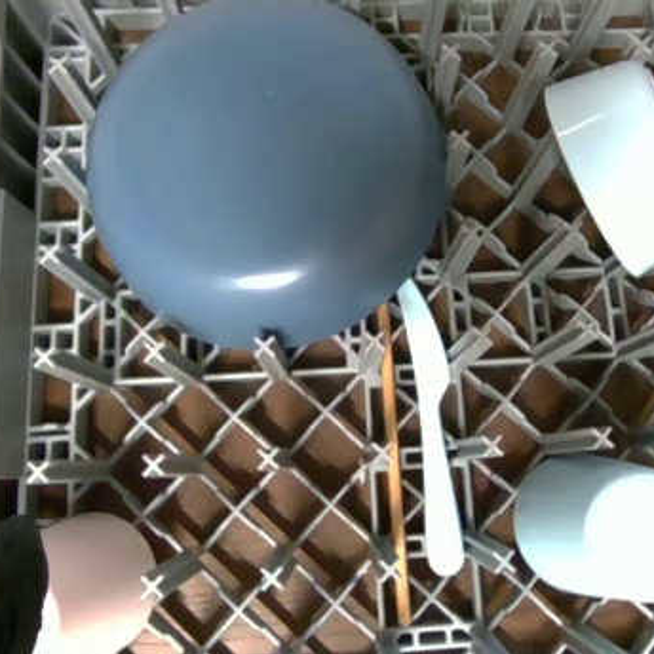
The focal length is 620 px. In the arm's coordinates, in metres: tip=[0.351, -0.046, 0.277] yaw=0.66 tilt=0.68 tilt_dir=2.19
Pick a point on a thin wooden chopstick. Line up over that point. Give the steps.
Thin wooden chopstick: pixel (392, 504)
Going straight down, the gripper lands at: (350, 516)
Error right in the picture ≈ 0.023 m
Error up in the picture ≈ 0.006 m
Picture right, in the arm's axes = (cos(yaw), sin(yaw)) = (cos(0.66), sin(0.66)) = (0.790, 0.613)
Picture up, in the arm's axes = (-sin(yaw), cos(yaw)) = (-0.613, 0.790)
Move = error right × picture right + error up × picture up = 0.023 × (0.790, 0.613) + 0.006 × (-0.613, 0.790) = (0.014, 0.019) m
Target = tip + move = (0.351, -0.046) + (0.014, 0.019) = (0.365, -0.027) m
Distance to move = √(0.014² + 0.019²) = 0.024 m
Lined up to begin with (within 0.02 m)? 0.024 ≥ 0.02, so no
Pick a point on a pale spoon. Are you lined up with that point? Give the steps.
Pale spoon: pixel (430, 447)
Going straight down, the gripper lands at: (350, 516)
Error right in the picture ≈ 0.044 m
Error up in the picture ≈ 0.038 m
Picture right, in the arm's axes = (cos(yaw), sin(yaw)) = (cos(0.66), sin(0.66)) = (0.790, 0.613)
Picture up, in the arm's axes = (-sin(yaw), cos(yaw)) = (-0.613, 0.790)
Move = error right × picture right + error up × picture up = 0.044 × (0.790, 0.613) + 0.038 × (-0.613, 0.790) = (0.011, 0.057) m
Target = tip + move = (0.351, -0.046) + (0.011, 0.057) = (0.362, 0.011) m
Distance to move = √(0.011² + 0.057²) = 0.058 m
Lined up (within 0.02 m)? 0.058 ≥ 0.02, so no
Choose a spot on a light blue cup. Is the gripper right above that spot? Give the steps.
Light blue cup: pixel (603, 529)
Going straight down, the gripper lands at: (350, 516)
Error right in the picture ≈ 0.109 m
Error up in the picture ≈ -0.003 m
Picture right, in the arm's axes = (cos(yaw), sin(yaw)) = (cos(0.66), sin(0.66)) = (0.790, 0.613)
Picture up, in the arm's axes = (-sin(yaw), cos(yaw)) = (-0.613, 0.790)
Move = error right × picture right + error up × picture up = 0.109 × (0.790, 0.613) + (-0.003) × (-0.613, 0.790) = (0.088, 0.064) m
Target = tip + move = (0.351, -0.046) + (0.088, 0.064) = (0.439, 0.018) m
Distance to move = √(0.088² + 0.064²) = 0.109 m
Lined up (within 0.02 m)? 0.109 ≥ 0.02, so no
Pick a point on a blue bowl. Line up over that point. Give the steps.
Blue bowl: pixel (267, 172)
Going straight down, the gripper lands at: (350, 516)
Error right in the picture ≈ -0.043 m
Error up in the picture ≈ 0.162 m
Picture right, in the arm's axes = (cos(yaw), sin(yaw)) = (cos(0.66), sin(0.66)) = (0.790, 0.613)
Picture up, in the arm's axes = (-sin(yaw), cos(yaw)) = (-0.613, 0.790)
Move = error right × picture right + error up × picture up = -0.043 × (0.790, 0.613) + 0.162 × (-0.613, 0.790) = (-0.133, 0.102) m
Target = tip + move = (0.351, -0.046) + (-0.133, 0.102) = (0.218, 0.056) m
Distance to move = √((-0.133)² + 0.102²) = 0.168 m
Lined up to begin with (within 0.02 m)? 0.168 ≥ 0.02, so no
